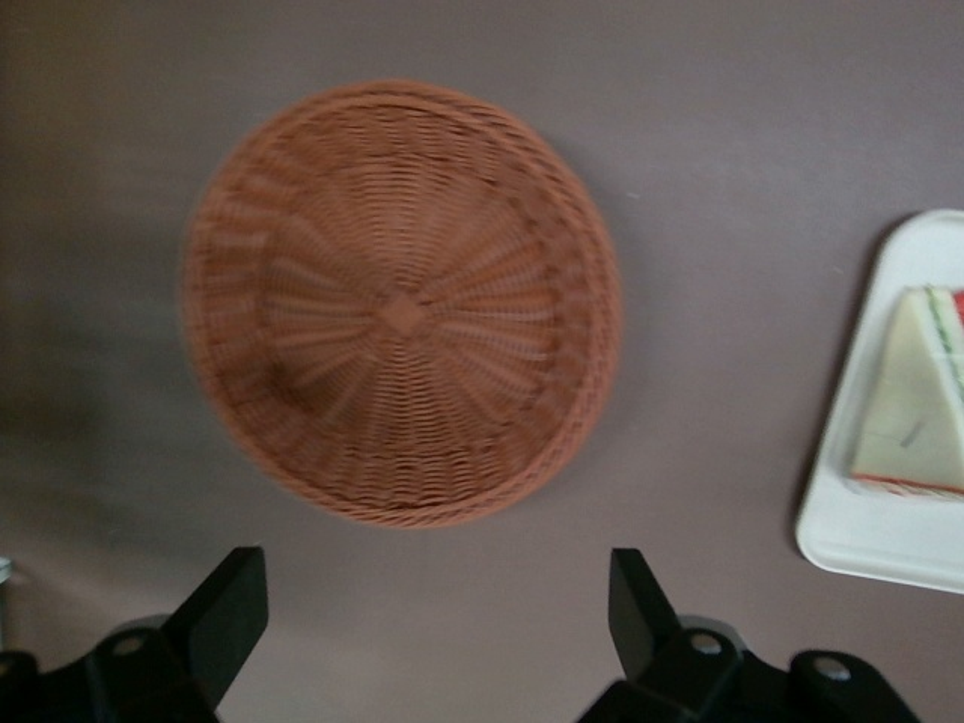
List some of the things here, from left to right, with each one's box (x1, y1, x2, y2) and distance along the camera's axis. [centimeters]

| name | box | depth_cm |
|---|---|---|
| brown wicker basket | [184, 81, 621, 527] | 42.2 |
| white tray | [797, 209, 964, 593] | 43.9 |

